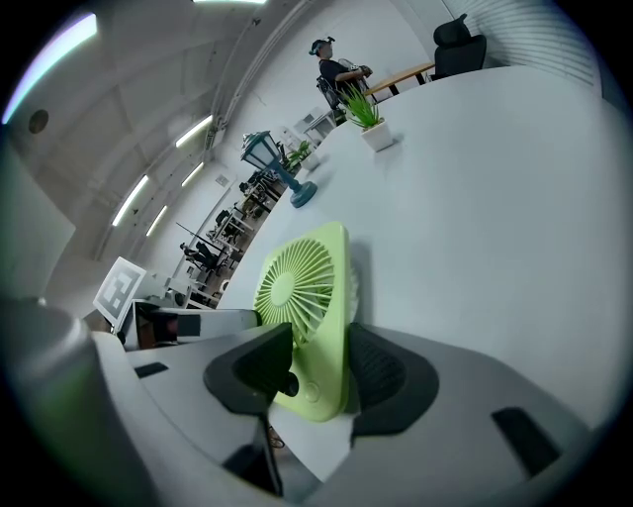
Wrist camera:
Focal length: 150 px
The point at (402, 308) sits 3.9 in from the camera.
In this photo, of the point at (225, 185) and the point at (259, 372), the more distant one is the point at (225, 185).
The fan located at (296, 288) sits 5.2 in from the camera.
The point at (208, 282) sits 164.2 in from the camera.
The real-world distance between the fan located at (296, 288) and the point at (208, 282) is approximately 217.0 in.
